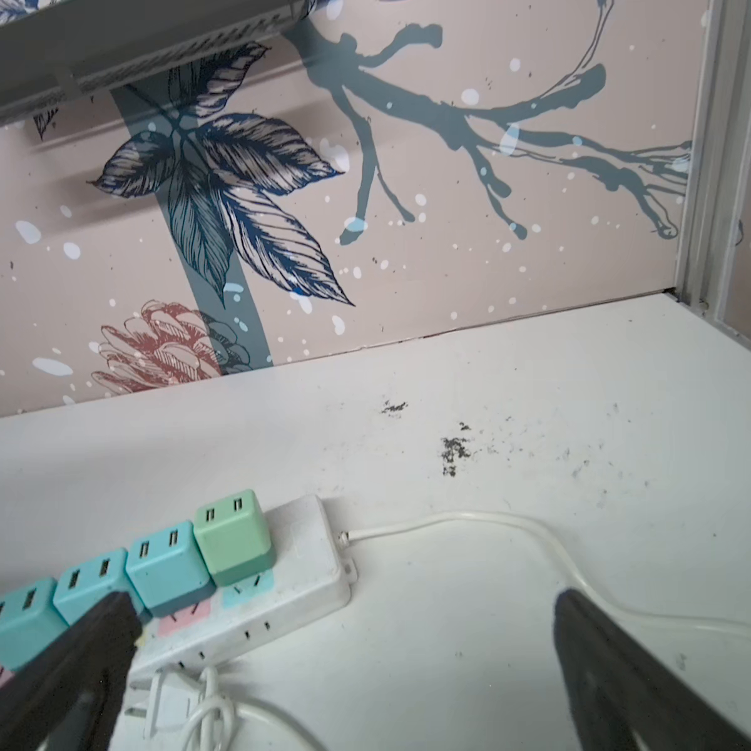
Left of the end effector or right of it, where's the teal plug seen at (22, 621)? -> left
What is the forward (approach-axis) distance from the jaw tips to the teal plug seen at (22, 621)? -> 0.095 metres
